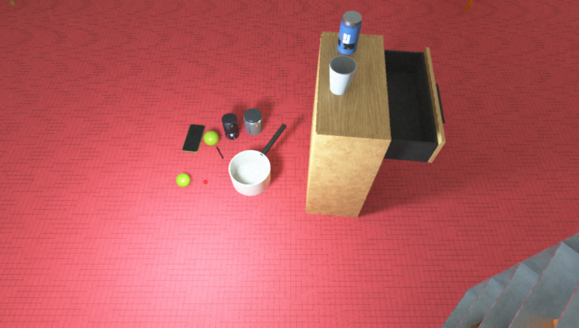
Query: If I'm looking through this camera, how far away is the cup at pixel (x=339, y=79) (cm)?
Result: 101 cm
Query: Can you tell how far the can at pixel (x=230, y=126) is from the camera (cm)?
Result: 156 cm
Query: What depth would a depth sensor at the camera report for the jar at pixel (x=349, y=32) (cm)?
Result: 109 cm
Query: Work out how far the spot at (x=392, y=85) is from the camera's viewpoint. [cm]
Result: 128 cm
